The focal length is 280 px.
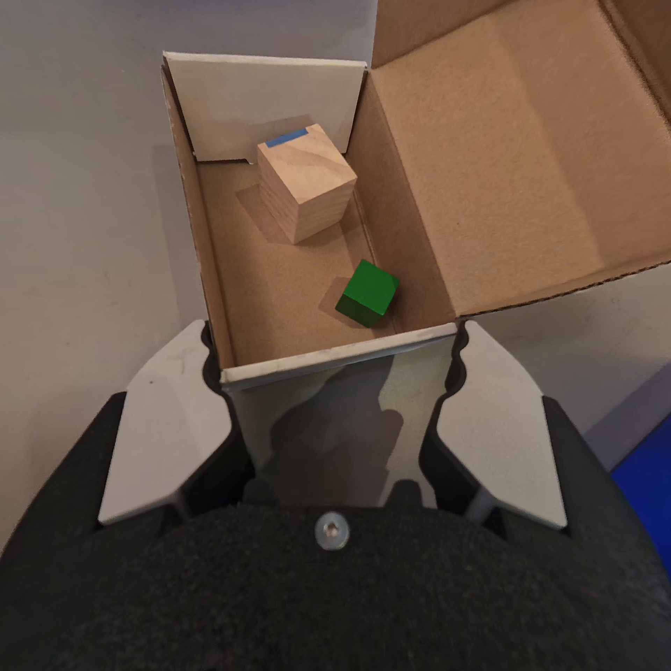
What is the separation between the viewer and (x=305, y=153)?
150mm

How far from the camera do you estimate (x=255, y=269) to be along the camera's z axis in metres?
0.170

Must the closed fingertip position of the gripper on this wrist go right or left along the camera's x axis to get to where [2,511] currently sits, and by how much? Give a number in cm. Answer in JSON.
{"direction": "left", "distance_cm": 14.2}

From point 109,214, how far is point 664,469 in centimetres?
35.1

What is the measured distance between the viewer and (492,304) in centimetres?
12.5

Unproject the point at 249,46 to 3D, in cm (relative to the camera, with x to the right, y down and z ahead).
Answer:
(-6.5, -21.8, 21.3)

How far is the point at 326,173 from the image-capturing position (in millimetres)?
150

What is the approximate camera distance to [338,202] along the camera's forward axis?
16.3 cm

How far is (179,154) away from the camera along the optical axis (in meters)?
0.130

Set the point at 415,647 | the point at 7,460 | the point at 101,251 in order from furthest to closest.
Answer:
the point at 101,251
the point at 7,460
the point at 415,647

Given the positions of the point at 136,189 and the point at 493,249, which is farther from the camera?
the point at 136,189

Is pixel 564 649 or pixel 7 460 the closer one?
pixel 564 649

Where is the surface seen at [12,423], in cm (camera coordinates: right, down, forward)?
(-14.8, 4.0, 12.9)

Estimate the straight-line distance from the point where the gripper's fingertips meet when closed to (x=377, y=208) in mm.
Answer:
79

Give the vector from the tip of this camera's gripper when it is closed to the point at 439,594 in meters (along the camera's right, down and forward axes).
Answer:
(0.016, 0.049, -0.101)

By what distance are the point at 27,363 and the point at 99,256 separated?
0.063 m

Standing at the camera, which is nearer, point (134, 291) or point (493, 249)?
point (493, 249)

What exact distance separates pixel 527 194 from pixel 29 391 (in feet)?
0.812

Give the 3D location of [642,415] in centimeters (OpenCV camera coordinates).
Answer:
(22.2, 5.8, 20.3)

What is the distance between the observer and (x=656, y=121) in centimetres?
11.3

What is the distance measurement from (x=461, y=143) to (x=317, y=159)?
7.3cm

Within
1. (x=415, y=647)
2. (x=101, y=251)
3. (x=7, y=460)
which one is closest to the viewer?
(x=415, y=647)

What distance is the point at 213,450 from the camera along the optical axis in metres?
0.066

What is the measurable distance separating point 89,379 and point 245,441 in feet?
0.271

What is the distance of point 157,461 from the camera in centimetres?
6.4

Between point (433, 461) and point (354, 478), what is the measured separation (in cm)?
9.5

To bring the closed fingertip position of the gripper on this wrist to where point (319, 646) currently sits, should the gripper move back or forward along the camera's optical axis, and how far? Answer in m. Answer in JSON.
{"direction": "back", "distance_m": 0.106}
